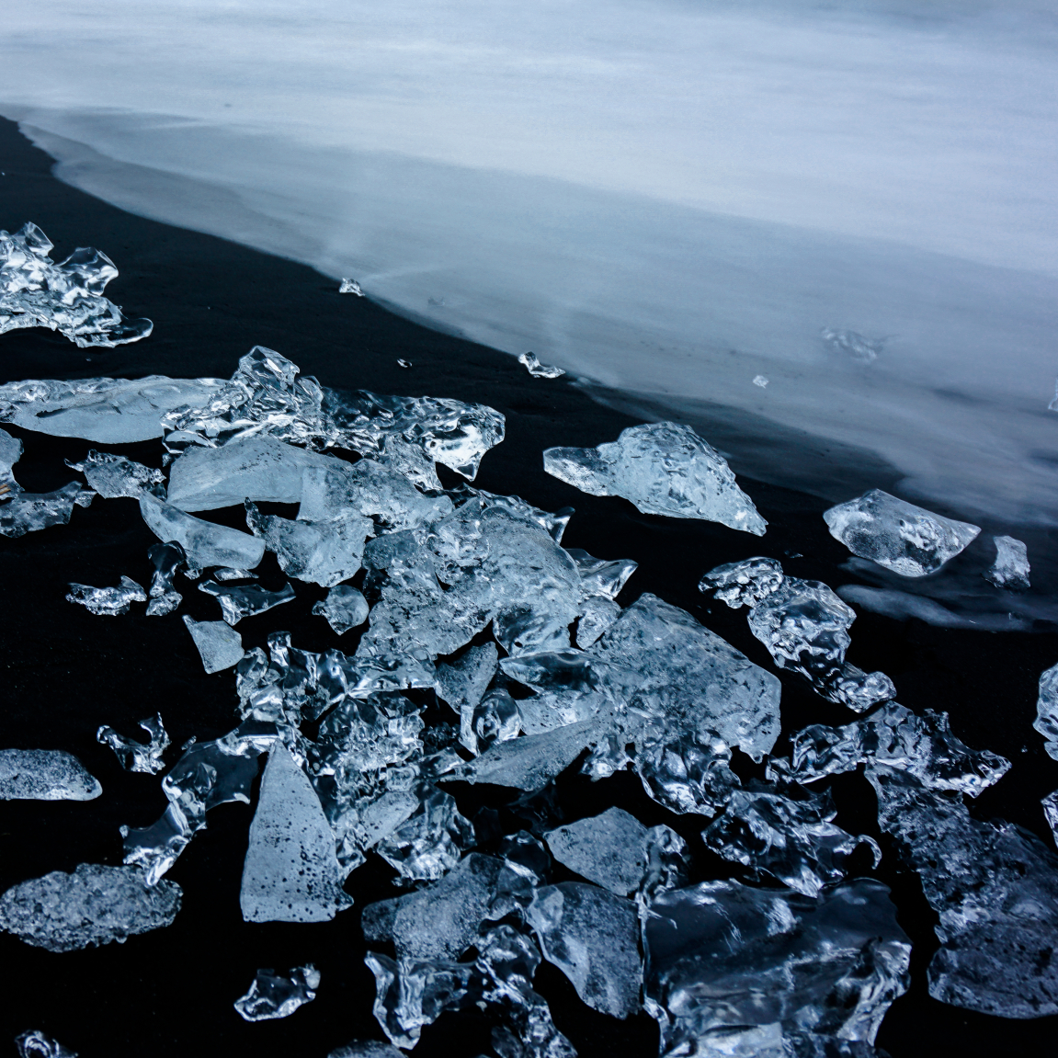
the ice chunk at pixel (772,968) depth estimate	149 cm
the pointed ice shard at pixel (659,475) len	53 cm
viewer distance to the ice pile at pixel (46,292)	311 cm
the ice chunk at pixel (772,968) estimated length	37 cm
